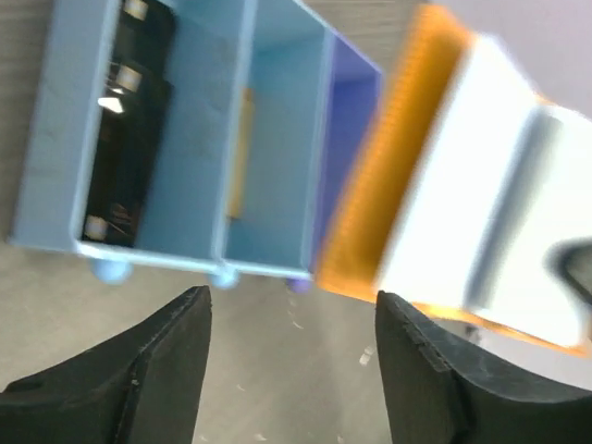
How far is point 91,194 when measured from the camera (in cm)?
24.9

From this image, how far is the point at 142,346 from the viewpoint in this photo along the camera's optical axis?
0.092 m

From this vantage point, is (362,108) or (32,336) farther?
(362,108)

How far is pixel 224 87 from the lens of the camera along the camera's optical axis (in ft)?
0.825

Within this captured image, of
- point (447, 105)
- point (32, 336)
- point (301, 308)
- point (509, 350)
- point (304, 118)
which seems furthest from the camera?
point (509, 350)

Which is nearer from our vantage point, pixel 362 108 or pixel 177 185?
pixel 177 185

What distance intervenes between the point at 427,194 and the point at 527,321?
0.290ft

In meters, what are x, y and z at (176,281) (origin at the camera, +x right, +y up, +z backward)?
(-0.078, -0.039, -0.306)

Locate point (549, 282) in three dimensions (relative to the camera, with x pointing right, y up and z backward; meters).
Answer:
(0.110, -0.026, -0.201)

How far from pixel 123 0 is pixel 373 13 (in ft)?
1.015

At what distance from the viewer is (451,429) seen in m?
0.072

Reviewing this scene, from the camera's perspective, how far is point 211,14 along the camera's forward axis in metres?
0.271

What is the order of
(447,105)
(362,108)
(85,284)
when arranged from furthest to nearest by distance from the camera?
1. (362,108)
2. (85,284)
3. (447,105)

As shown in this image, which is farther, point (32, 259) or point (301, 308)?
point (301, 308)

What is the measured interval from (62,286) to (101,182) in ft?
0.195

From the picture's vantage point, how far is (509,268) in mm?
193

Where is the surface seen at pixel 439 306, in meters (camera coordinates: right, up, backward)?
(0.057, -0.033, -0.185)

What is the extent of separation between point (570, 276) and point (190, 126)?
20.4cm

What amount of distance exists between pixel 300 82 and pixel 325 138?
0.244 feet

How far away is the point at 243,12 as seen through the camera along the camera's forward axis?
254mm

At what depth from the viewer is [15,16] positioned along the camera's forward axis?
23.1 cm

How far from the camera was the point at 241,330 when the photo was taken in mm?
352

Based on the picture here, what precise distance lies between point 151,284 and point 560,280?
22.4 cm
